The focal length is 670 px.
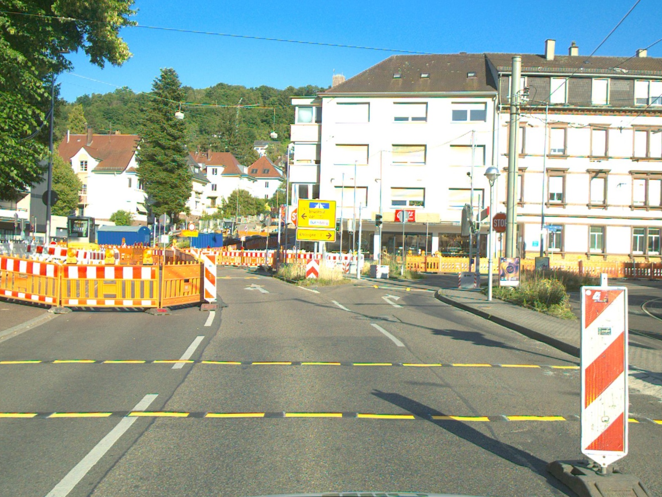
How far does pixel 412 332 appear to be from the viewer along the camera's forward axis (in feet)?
40.1

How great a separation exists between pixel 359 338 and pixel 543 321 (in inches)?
193

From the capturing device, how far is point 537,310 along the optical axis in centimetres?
1640

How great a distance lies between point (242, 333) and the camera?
11851 mm

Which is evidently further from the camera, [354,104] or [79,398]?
[354,104]

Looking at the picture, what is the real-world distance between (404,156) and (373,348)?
3969cm

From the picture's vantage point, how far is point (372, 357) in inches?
376

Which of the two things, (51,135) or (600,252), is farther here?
(600,252)

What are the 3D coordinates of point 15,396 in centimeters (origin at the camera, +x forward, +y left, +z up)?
(681, 320, -143)

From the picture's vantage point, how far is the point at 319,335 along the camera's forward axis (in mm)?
11601

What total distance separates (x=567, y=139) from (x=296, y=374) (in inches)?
1732

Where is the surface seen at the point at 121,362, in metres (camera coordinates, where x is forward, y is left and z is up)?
(8.82, 2.76, -1.43)

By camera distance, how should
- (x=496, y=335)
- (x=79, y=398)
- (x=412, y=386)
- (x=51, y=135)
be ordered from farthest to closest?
(x=51, y=135)
(x=496, y=335)
(x=412, y=386)
(x=79, y=398)

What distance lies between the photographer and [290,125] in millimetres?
50919

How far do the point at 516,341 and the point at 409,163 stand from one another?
126 ft

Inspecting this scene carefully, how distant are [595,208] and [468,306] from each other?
111 ft

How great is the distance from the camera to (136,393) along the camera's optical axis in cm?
689

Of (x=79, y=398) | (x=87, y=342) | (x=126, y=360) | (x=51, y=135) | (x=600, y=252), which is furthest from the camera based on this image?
(x=600, y=252)

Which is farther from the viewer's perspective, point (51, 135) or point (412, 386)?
point (51, 135)

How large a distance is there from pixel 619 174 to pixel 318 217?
28.2 meters

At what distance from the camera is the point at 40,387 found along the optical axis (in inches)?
285

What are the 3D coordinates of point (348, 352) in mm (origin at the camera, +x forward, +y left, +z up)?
(9855, -261, -1461)

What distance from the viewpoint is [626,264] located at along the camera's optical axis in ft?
135
